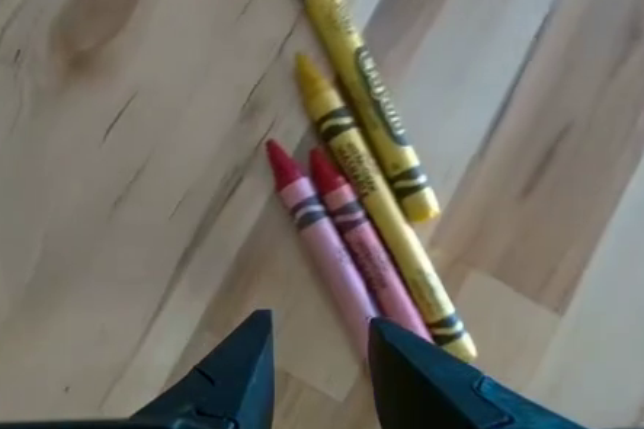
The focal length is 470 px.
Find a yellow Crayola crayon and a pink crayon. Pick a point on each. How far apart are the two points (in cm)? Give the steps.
Yellow Crayola crayon: pixel (359, 63), depth ≈ 13.1 cm
Pink crayon: pixel (320, 237), depth ≈ 12.9 cm
Gap in the image plane ≈ 5.0 cm
Depth gap = 13.1 − 12.9 = 0.2 cm
Total distance = √(gap in the image plane² + depth gap²) = √(5.0² + 0.2²) = 5.0 cm
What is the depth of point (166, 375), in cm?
12.5
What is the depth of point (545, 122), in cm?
13.6
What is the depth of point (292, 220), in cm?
13.0
